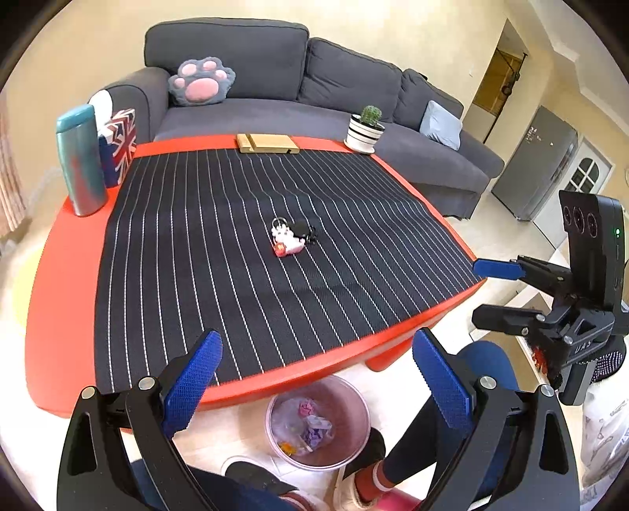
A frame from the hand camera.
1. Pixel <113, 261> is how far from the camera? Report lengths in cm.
20.6cm.
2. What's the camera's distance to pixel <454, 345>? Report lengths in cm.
85.9cm.
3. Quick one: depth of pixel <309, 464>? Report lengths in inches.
15.2in.
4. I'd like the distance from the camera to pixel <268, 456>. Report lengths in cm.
46.9cm.
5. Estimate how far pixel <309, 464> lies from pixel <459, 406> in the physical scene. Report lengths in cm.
50.0cm.
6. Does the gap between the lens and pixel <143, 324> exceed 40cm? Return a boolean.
False
